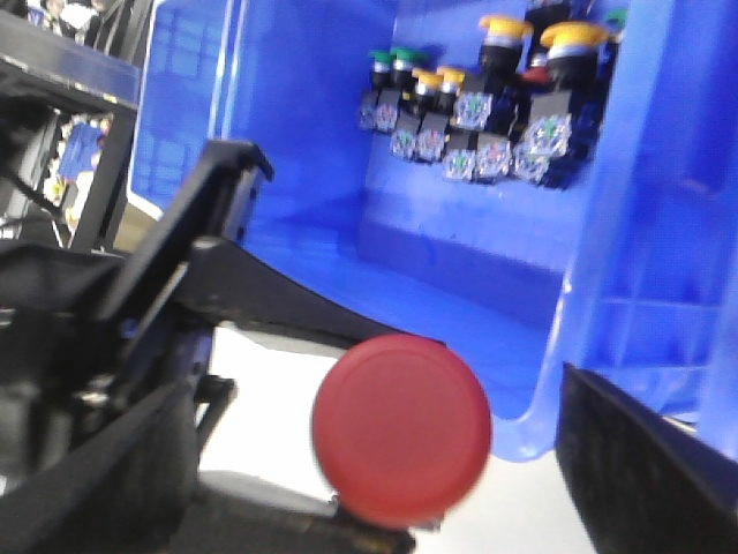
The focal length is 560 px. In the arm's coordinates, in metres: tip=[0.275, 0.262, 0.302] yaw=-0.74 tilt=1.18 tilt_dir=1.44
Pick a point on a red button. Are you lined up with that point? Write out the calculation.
Red button: pixel (404, 420)
Where the gripper would land, going straight down: (376, 418)
Gap right in the picture ~ 0.004 m
Gap up in the picture ~ 0.000 m
Picture right, in the arm's axes = (cos(yaw), sin(yaw)) = (cos(-0.74), sin(-0.74)) = (0.738, -0.674)
Picture up, in the arm's axes = (-sin(yaw), cos(yaw)) = (0.674, 0.738)
Move = gap right * picture right + gap up * picture up = 0.004 * (0.738, -0.674) + 0.000 * (0.674, 0.738) = (0.003, -0.003) m
Goal = tip + move = (0.275, 0.262) + (0.003, -0.003) = (0.278, 0.259) m
Length of the move = sqrt(0.003**2 + (-0.003)**2) = 0.004 m
Lined up (within 0.02 m)? 0.004 < 0.02, so yes
